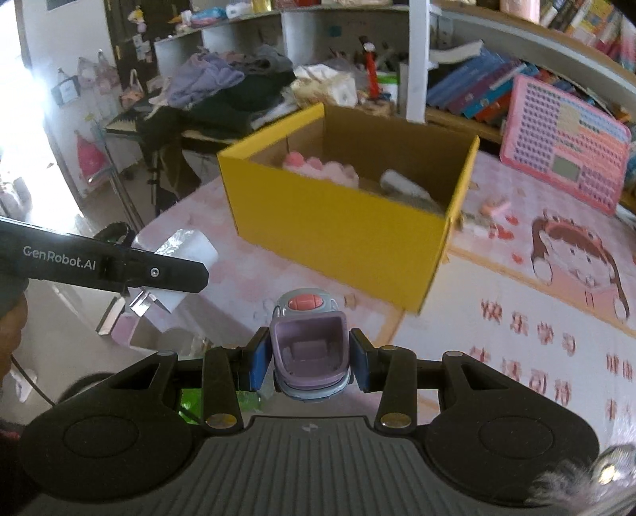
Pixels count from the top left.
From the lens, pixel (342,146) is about 44.2 cm away.
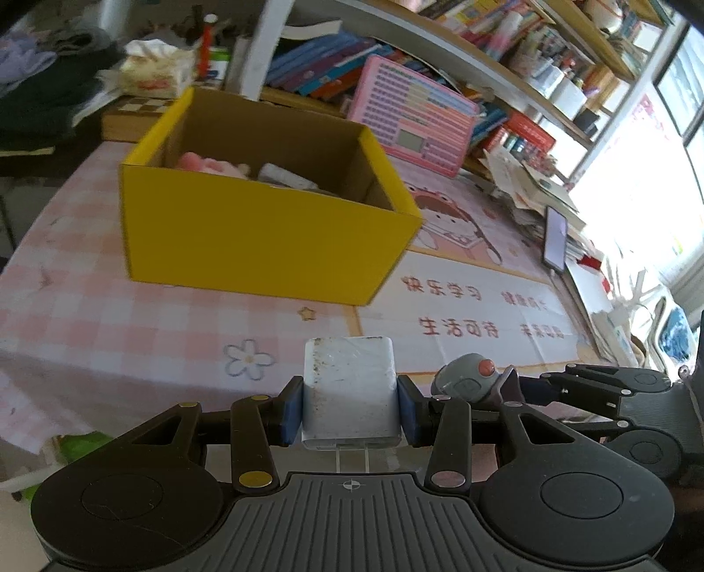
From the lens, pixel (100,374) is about 18.9 cm away.
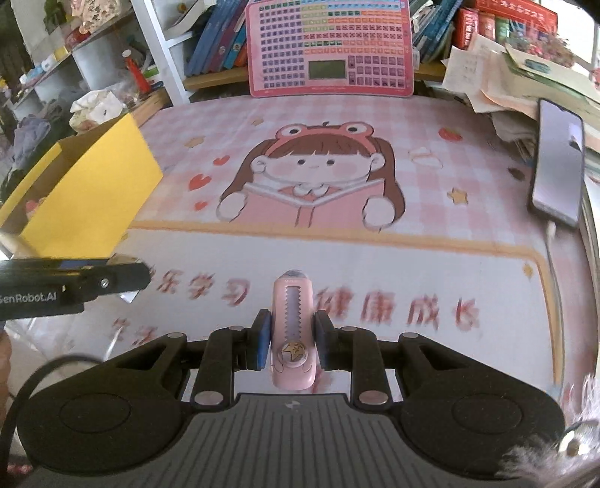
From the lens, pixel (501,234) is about 22.6 cm away.
